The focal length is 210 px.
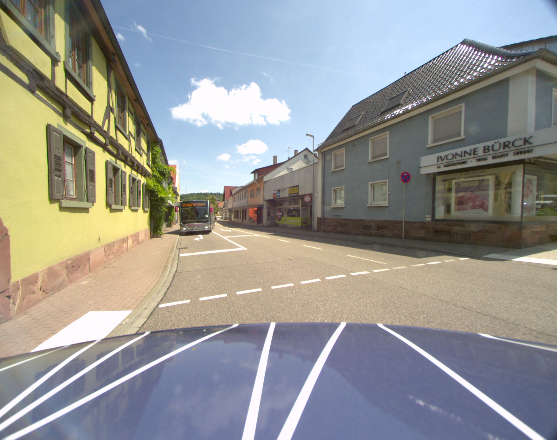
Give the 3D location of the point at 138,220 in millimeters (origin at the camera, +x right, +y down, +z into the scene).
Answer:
(-7312, 4, 10686)

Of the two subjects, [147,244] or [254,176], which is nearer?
[147,244]

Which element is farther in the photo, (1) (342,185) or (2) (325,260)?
(1) (342,185)

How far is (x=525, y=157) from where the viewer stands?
6892mm

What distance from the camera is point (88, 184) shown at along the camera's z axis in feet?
17.5

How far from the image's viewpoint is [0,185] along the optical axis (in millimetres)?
2809

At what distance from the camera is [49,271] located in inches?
150

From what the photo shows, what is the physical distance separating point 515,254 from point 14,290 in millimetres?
12769

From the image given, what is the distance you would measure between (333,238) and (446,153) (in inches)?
272

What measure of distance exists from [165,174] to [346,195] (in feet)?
41.0

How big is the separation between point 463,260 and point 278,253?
6380 millimetres

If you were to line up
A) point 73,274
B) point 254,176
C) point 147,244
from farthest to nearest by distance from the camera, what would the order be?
point 254,176 > point 147,244 > point 73,274

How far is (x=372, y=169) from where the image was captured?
41.5 feet

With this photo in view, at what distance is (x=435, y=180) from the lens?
9.80 meters

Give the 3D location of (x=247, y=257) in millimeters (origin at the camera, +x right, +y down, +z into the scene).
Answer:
(-1242, 1487, 8265)

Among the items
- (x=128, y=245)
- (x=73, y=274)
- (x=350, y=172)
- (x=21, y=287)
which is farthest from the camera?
(x=350, y=172)

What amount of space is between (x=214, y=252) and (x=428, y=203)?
10.3 metres

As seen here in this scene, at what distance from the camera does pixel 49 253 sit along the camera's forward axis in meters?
3.87

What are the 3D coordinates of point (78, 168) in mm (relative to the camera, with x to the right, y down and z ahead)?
(-4881, -1256, 4942)

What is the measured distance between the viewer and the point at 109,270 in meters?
6.20

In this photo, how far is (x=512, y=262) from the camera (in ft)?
21.4

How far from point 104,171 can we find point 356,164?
13.0 m

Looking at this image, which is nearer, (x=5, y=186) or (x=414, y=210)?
(x=5, y=186)
